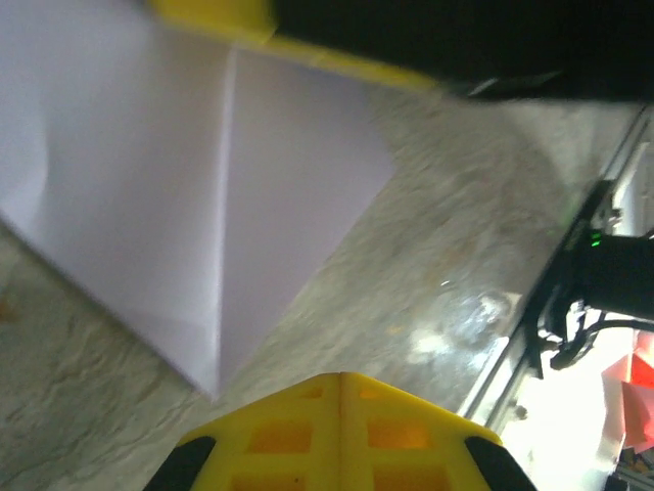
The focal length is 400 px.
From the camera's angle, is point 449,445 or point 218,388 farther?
point 218,388

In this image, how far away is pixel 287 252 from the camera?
0.119 meters

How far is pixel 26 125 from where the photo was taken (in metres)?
0.072

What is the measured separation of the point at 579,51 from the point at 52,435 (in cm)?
12.0

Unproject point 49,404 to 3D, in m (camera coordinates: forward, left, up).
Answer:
(0.080, 0.057, -0.032)

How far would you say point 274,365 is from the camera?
0.120 meters

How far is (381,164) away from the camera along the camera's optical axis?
14.5cm

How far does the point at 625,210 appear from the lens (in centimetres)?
46.6

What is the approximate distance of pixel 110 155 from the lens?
0.270ft

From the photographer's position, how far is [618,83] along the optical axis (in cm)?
5.6

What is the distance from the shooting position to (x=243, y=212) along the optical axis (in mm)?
107

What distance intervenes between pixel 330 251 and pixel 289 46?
0.250ft

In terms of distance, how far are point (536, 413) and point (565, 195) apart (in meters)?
0.172

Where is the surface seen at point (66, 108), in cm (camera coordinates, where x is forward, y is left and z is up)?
(7.6, 5.1, 2.6)

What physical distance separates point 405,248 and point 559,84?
0.317 ft

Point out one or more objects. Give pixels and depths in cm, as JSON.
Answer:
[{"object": "creased paper", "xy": [184, 184], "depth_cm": 9.4}]

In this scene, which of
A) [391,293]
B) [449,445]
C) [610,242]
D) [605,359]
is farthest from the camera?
[605,359]

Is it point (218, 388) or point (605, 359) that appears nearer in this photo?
point (218, 388)
